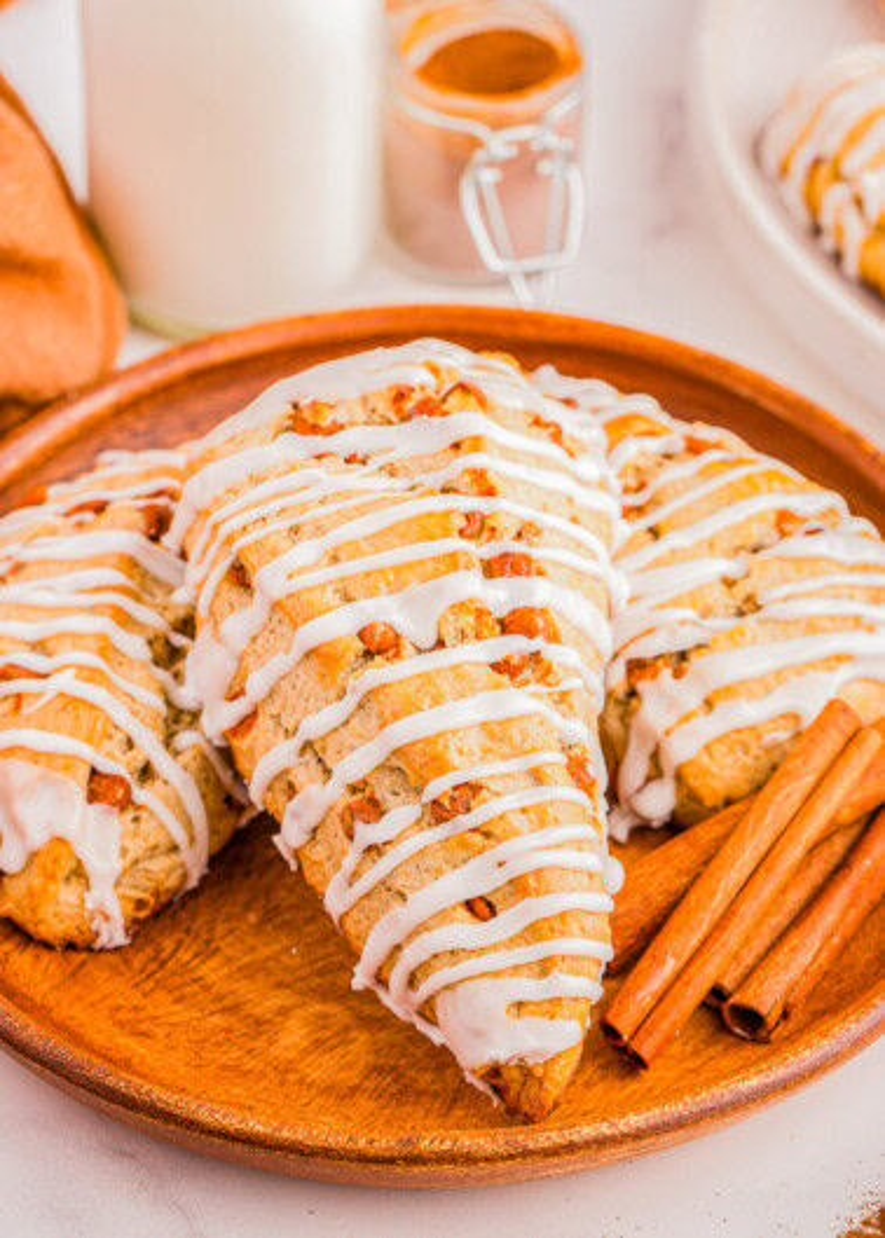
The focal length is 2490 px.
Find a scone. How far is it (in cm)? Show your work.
Pixel: (422, 686)
Opposite edges: (352, 363), (520, 1115)
Span in the image = √((520 − 352)² + (1115 − 363)²) = 771 px
Physical span ≈ 11.5 cm
Depth = focal length × physical span ÷ span in the image = 2490 × 11.5 ÷ 771 = 37.1 cm
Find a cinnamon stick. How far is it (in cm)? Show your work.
Pixel: (729, 869)
Opposite edges: (609, 1040), (846, 705)
Span in the image = √((846 − 609)² + (1040 − 705)²) = 410 px
Physical span ≈ 6.3 cm
Depth = focal length × physical span ÷ span in the image = 2490 × 6.3 ÷ 410 = 38.3 cm
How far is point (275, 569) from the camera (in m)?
0.373
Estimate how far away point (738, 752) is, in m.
0.394
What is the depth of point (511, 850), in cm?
35.6
